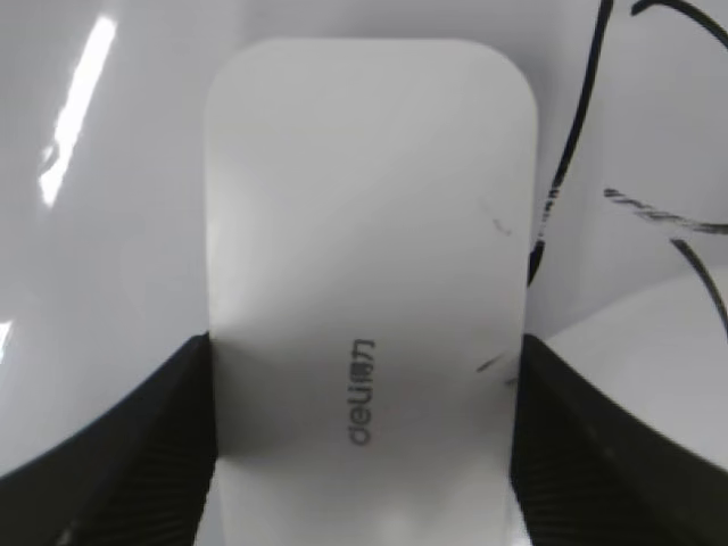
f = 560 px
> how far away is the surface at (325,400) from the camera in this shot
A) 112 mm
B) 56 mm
A
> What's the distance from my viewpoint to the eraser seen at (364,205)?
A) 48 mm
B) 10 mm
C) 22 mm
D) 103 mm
D
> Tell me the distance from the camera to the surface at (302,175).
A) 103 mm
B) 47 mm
A
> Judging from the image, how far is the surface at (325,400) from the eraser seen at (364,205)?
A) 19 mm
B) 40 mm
B
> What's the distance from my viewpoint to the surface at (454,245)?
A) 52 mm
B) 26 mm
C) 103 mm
C
